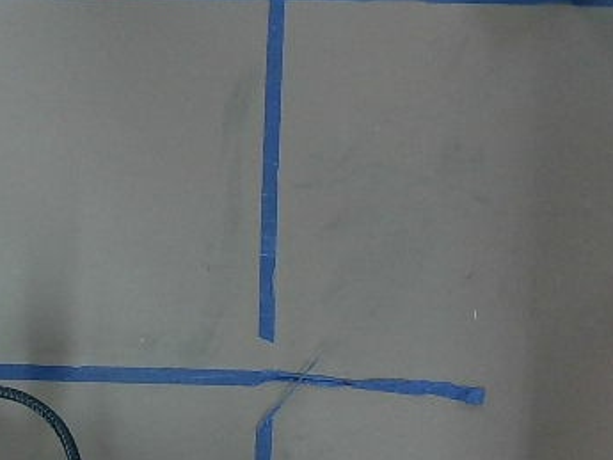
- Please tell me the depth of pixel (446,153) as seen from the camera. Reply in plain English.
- About 0.523 meters.
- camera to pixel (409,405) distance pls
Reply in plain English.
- Around 0.511 meters.
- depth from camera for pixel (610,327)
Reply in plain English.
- It's roughly 0.526 meters from the lens.
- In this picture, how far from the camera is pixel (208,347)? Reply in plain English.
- 0.501 meters, roughly.
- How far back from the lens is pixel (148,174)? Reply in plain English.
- About 0.504 meters from the camera.
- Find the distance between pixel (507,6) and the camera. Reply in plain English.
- Roughly 0.533 meters.
